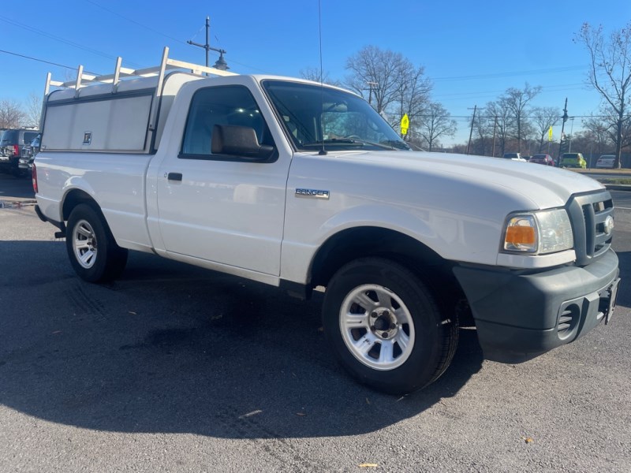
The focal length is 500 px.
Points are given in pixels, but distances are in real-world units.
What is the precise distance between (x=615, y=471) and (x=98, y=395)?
3.00m

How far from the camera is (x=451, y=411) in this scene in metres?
3.09

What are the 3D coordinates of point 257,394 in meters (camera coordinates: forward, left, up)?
(3.25, 0.38, -1.03)

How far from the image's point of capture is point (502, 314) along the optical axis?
8.98 ft

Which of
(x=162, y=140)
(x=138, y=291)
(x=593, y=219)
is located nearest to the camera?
(x=593, y=219)

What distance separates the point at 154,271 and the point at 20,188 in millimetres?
14555

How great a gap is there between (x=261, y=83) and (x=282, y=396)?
7.83ft

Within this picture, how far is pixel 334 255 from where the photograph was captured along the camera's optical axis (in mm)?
3629

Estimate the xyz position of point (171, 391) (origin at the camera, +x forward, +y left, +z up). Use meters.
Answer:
(3.27, 0.94, -1.02)

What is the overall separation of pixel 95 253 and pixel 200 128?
225 cm

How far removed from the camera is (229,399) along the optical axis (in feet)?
10.5

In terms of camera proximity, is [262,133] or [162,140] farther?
[162,140]

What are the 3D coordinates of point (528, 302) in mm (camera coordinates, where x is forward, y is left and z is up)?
(2643, -1130, -349)

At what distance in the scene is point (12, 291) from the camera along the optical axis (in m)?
5.39

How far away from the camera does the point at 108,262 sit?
17.7 feet

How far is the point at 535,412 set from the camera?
10.2ft

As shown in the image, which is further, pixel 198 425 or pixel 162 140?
pixel 162 140

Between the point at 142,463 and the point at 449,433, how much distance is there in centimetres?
168

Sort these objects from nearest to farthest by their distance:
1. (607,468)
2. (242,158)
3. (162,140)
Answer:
(607,468), (242,158), (162,140)

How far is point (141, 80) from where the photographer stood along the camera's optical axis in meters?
5.10

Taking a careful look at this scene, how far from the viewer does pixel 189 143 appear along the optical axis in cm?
436

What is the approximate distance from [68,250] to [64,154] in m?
1.12
